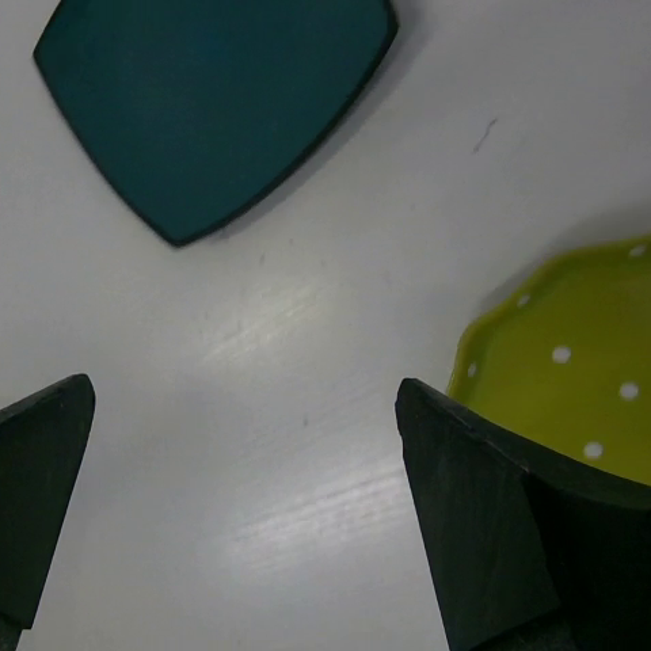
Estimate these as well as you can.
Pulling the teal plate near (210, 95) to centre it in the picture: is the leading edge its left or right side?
Right.
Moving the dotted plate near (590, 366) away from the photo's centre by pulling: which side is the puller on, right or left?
Right.
